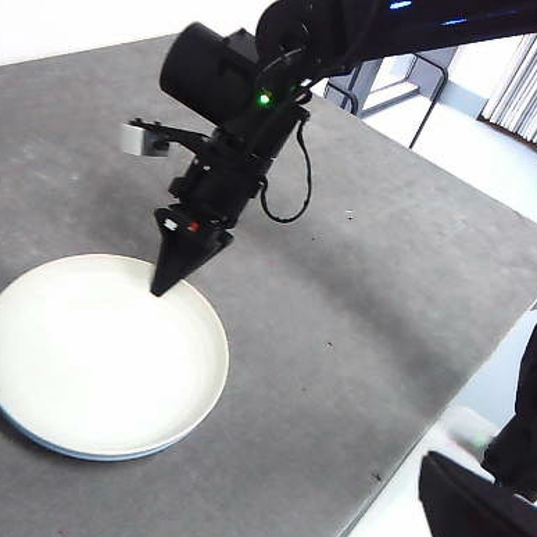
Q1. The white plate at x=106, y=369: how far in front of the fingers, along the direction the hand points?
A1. 15.8 inches.

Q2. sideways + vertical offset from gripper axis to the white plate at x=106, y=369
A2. 3.0 inches to the left and 6.5 inches down.

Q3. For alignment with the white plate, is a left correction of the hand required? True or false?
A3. True.

